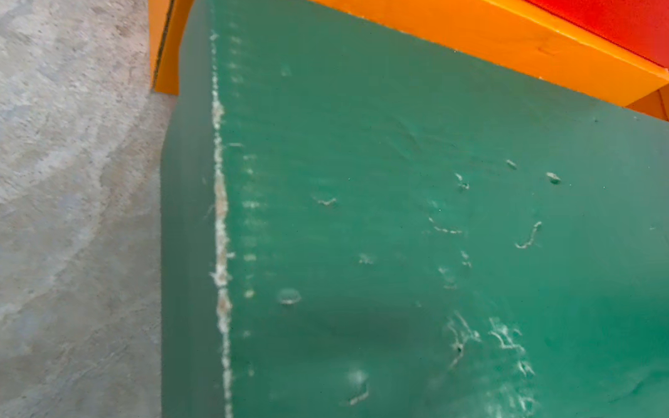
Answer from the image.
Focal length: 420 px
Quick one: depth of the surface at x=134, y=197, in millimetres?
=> ~206 mm
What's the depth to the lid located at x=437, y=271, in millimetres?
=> ~124 mm
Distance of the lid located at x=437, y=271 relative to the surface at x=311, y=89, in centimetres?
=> ~6.3 cm
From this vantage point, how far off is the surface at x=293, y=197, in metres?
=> ~0.110 m
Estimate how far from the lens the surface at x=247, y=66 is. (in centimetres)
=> ~11.4 cm
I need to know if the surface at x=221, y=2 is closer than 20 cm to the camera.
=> yes
